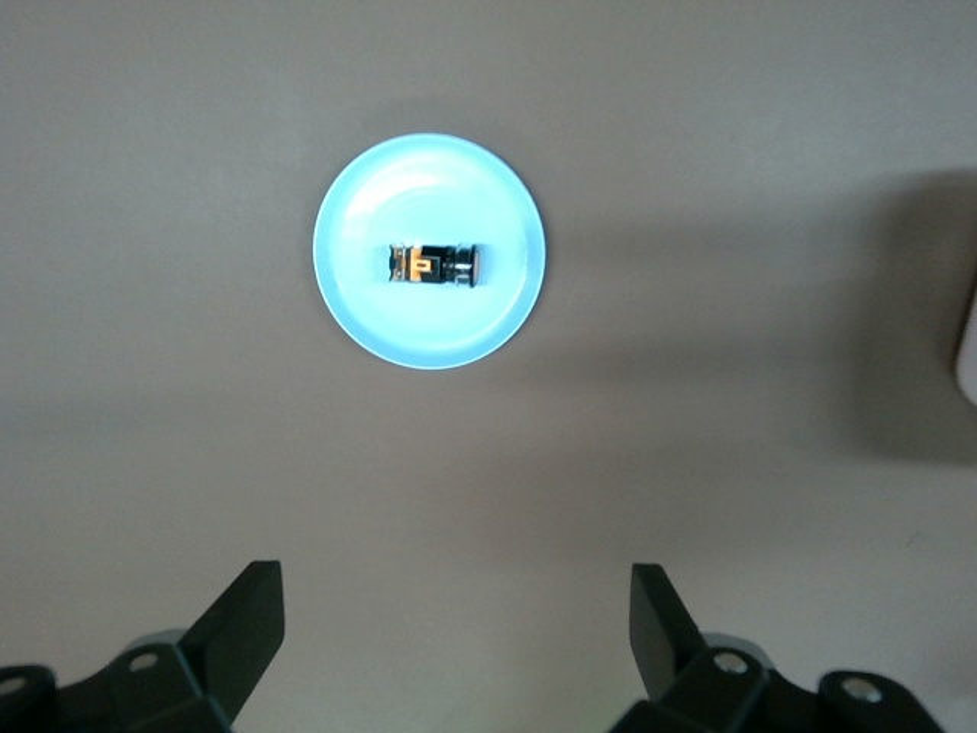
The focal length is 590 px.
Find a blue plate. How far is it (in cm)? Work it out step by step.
Position in the image: (367, 306)
Endpoints: (429, 135), (429, 368)
Size in the image = 368 - 135 = 233 px
Real size: about 18.5 cm
Distance from the camera = focal length * real size / size in the image = 590 * 18.5 / 233 = 46.8 cm
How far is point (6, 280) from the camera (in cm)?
49.1
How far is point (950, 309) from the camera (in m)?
0.51
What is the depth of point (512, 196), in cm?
46.6
